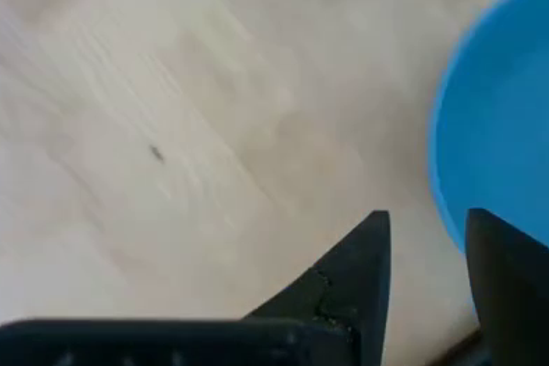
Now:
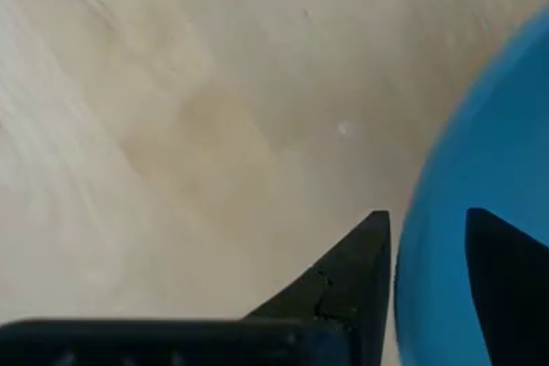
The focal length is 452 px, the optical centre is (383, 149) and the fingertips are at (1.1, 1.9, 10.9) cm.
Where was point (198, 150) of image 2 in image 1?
[288, 156]
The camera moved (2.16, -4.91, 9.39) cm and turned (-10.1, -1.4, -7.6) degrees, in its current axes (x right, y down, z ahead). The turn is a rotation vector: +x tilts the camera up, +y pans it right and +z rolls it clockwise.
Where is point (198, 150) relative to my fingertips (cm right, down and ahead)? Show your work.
Same point in image 1: (288, 156)
Lens distortion: small
Corrected for the turn = (288, 156) rotated by (10.1, 1.4, 7.6) degrees = (303, 64)
Shift in x = 303 - 198 = 105 px
Pixels from centre = 303 - 383 = -80 px
Depth = (focal length · move right - pixels from centre · move ahead) / shift = (452 · 2.16 - (-80) · 9.39) / 105 = (976.32 - (-751.2)) / 105 = 1727.52 / 105 = 16.5 cm
Right of the camera = (x - centre x) · depth / focal length = (198 - 383) · 16.5 / 452 = -6.8 cm
Down from the camera = (y - centre y) · depth / focal length = (150 - 149) · 16.5 / 452 = 0.0 cm
Offset = (right, down, depth) - fingertips = (-6.8, 0.0, 16.5) - (1.1, 1.9, 10.9) = (-7.9, -1.9, 5.6) cm
Is that point where the fingertips would close? no
